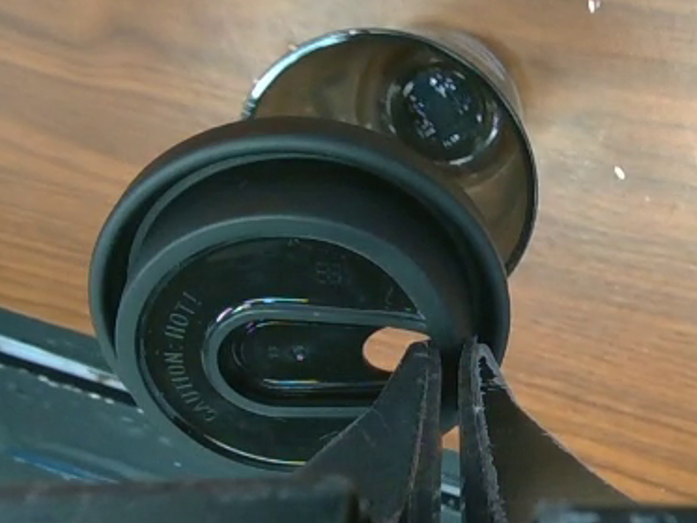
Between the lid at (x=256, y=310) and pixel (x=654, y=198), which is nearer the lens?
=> The lid at (x=256, y=310)
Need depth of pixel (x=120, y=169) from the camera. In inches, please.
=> 13.8in
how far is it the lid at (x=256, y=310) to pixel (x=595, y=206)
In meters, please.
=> 0.188m
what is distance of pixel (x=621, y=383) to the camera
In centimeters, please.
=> 32.1cm
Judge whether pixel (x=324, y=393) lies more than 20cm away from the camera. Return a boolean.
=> False
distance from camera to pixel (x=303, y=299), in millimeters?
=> 145mm
